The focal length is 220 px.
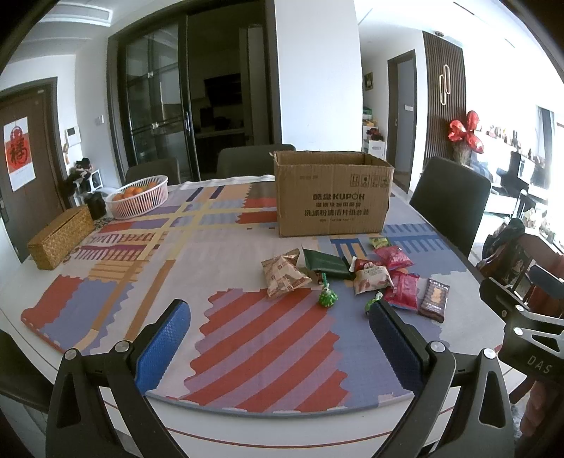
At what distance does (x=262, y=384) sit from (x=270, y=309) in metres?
0.11

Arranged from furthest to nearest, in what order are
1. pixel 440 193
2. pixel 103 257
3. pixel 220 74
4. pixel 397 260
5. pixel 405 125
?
1. pixel 405 125
2. pixel 220 74
3. pixel 440 193
4. pixel 103 257
5. pixel 397 260

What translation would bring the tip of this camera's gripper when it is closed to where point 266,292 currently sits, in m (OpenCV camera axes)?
(-0.019, 0.043, 0.185)

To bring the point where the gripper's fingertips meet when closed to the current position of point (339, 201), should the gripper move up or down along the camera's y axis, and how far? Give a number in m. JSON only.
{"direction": "up", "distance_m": 0.106}

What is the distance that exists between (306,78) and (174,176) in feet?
3.60

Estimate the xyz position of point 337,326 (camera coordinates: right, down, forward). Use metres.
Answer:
(0.075, 0.111, 0.255)

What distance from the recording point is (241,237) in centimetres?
45.0

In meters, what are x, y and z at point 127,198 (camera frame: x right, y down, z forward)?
(-0.469, -0.128, 0.539)

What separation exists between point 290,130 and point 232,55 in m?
0.87

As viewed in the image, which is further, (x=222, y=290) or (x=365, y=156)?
(x=365, y=156)

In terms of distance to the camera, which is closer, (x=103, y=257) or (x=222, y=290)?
(x=222, y=290)

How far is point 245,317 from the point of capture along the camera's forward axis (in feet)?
0.91

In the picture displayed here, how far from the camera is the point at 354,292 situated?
303 mm

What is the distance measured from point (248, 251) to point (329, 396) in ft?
0.95

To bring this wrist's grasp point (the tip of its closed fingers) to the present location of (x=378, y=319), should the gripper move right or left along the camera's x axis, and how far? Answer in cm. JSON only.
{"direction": "right", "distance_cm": 5.0}

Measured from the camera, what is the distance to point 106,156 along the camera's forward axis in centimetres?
146.4

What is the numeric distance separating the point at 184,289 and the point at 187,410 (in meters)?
0.20

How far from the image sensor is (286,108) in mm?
1309

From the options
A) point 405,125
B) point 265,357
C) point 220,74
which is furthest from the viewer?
point 405,125

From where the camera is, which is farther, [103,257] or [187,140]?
[187,140]

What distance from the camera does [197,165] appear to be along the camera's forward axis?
166.7 cm

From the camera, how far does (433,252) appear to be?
1.202ft

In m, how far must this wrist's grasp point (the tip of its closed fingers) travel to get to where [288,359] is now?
0.14

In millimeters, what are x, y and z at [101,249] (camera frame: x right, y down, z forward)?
(-475, 27, 435)

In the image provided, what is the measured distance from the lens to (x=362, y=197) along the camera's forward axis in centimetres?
38.8

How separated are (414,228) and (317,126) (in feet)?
3.98

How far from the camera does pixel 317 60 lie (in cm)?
109.5
